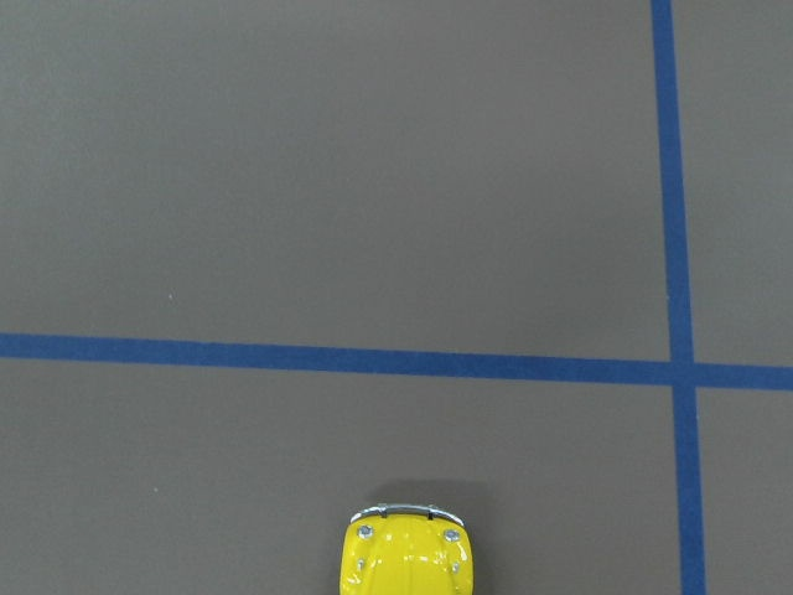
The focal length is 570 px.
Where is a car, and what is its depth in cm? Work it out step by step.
Position in the image: (403, 548)
Opposite edges: (343, 549), (471, 549)
Apparent span = 471 − 343 = 128 px
Actual span ≈ 4.7 cm
Distance = focal length × actual span ÷ apparent span = 570 × 4.7 ÷ 128 = 20.9 cm
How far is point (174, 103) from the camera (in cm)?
26.0
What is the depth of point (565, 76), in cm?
27.3
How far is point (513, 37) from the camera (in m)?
0.275
